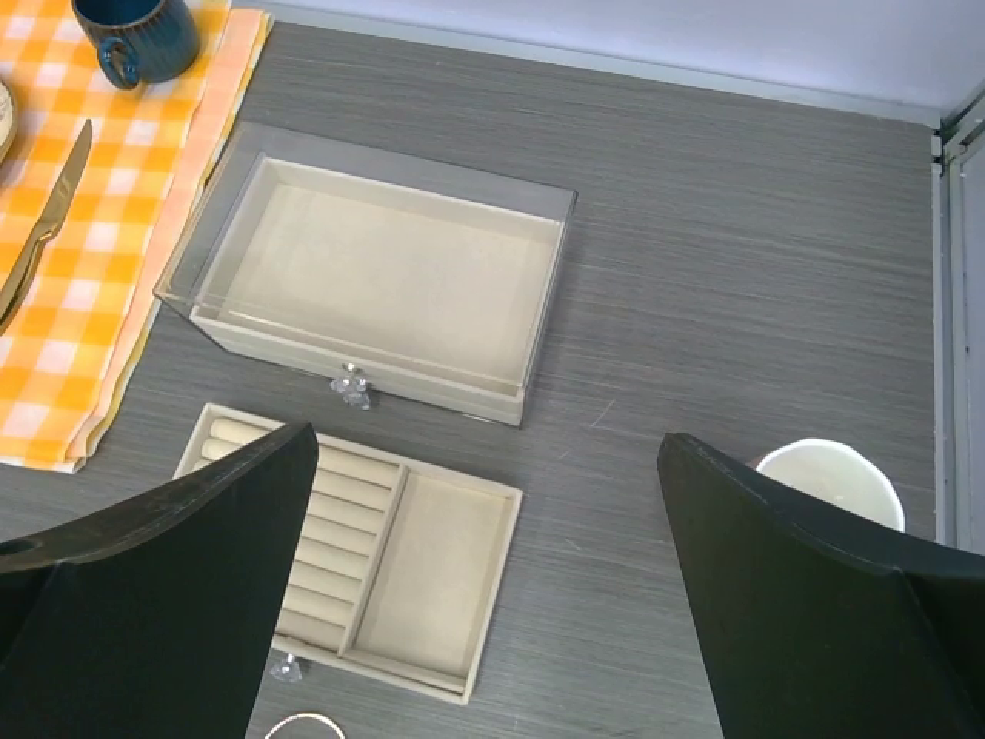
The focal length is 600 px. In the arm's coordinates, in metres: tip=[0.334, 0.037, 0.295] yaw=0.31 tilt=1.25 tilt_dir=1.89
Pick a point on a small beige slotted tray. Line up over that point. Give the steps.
Small beige slotted tray: at (405, 538)
Spot straight below the gripper: (496, 543)
Offset right in the image ~ -0.061 m
Offset up in the image ~ 0.003 m
Image right, in the arm's axes = (cos(yaw), sin(yaw)) = (cos(0.31), sin(0.31)) = (0.952, 0.305)
Image up, in the arm's axes = (-sin(yaw), cos(yaw)) = (-0.305, 0.952)
Move = offset right * image right + offset up * image up = -0.061 * (0.952, 0.305) + 0.003 * (-0.305, 0.952) = (-0.059, -0.016) m
New position = tip + move = (0.334, 0.037) + (-0.059, -0.016) = (0.275, 0.021) m
Distance to move = sqrt((-0.059)**2 + (-0.016)**2) = 0.061 m
Lined up before the move (within 0.02 m)? 0.061 >= 0.02, so no
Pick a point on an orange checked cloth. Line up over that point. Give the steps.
Orange checked cloth: at (73, 342)
Spot straight below the gripper: (496, 543)
Offset right in the image ~ -0.325 m
Offset up in the image ~ 0.144 m
Image right, in the arm's axes = (cos(yaw), sin(yaw)) = (cos(0.31), sin(0.31)) = (0.952, 0.305)
Image up, in the arm's axes = (-sin(yaw), cos(yaw)) = (-0.305, 0.952)
Move = offset right * image right + offset up * image up = -0.325 * (0.952, 0.305) + 0.144 * (-0.305, 0.952) = (-0.353, 0.038) m
New position = tip + move = (0.334, 0.037) + (-0.353, 0.038) = (-0.019, 0.075) m
Distance to move = sqrt((-0.353)**2 + 0.038**2) = 0.355 m
Lined up before the move (within 0.02 m)? 0.355 >= 0.02, so no
